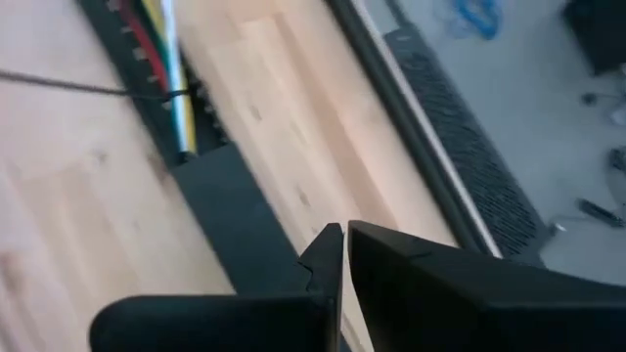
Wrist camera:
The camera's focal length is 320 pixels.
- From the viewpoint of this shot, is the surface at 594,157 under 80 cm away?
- No.
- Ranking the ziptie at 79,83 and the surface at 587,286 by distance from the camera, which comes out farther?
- The ziptie at 79,83.
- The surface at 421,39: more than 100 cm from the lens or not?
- No.
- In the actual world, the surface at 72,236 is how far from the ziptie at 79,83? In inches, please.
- Approximately 4.8 in.
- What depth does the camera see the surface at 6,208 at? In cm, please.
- Approximately 22.5 cm.
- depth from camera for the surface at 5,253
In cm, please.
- Approximately 22.0 cm.
